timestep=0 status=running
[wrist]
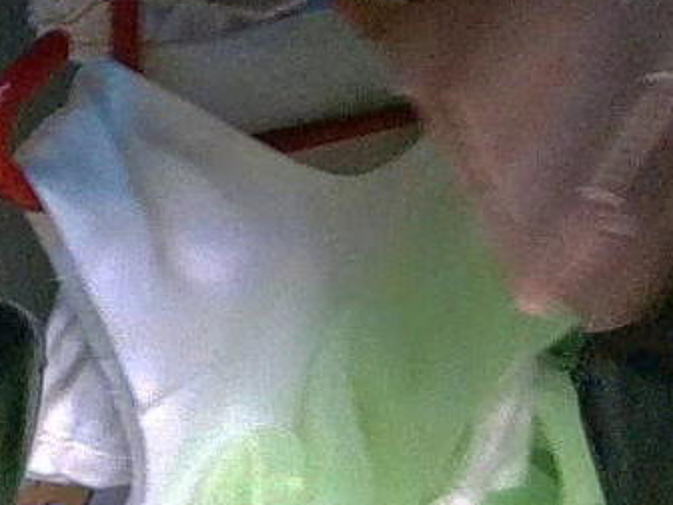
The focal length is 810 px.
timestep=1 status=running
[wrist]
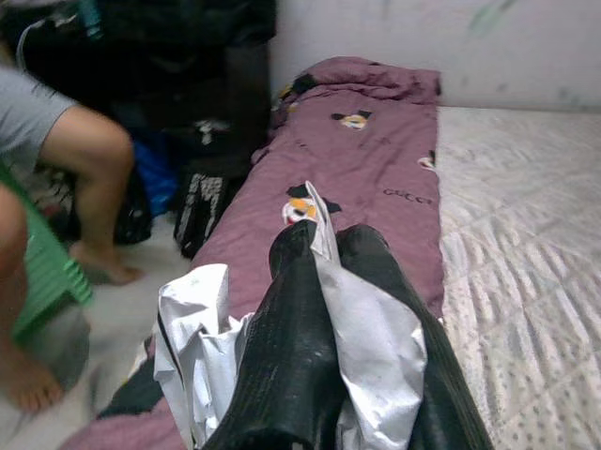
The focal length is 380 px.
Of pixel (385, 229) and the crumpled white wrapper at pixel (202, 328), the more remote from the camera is pixel (385, 229).
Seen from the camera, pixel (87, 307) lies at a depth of 1103 mm.
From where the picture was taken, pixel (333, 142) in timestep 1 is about 976 mm away.
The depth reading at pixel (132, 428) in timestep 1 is 399 mm.
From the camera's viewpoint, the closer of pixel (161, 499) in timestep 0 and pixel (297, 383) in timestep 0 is pixel (161, 499) in timestep 0.
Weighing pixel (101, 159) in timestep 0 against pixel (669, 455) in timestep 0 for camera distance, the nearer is pixel (669, 455) in timestep 0.
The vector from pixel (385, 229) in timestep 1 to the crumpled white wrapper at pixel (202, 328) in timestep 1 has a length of 630 mm.
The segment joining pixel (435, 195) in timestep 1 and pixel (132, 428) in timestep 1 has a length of 658 mm.
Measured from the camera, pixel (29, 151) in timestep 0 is 164 mm away.
